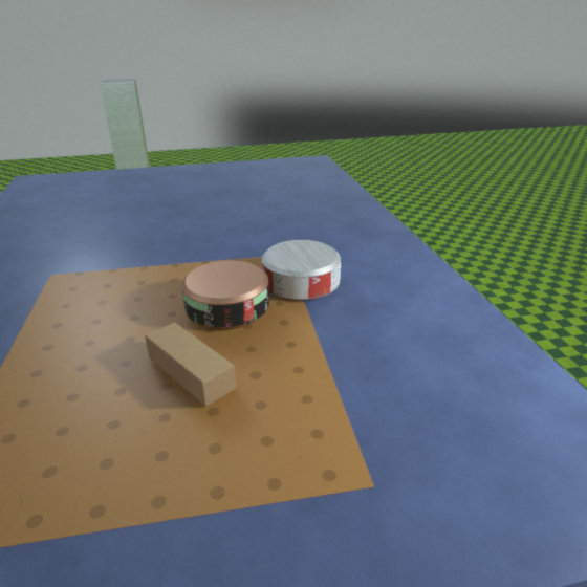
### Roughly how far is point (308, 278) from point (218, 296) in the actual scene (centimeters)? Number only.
10

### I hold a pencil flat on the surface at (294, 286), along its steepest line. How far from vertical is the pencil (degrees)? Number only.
0

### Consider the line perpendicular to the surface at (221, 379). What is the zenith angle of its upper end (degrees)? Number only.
89

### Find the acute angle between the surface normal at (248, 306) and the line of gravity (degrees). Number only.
90

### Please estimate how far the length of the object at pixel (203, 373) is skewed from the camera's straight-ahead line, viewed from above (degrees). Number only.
44

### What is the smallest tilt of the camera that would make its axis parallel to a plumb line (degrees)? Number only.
59

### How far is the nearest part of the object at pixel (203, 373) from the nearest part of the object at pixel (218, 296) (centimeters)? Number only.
3

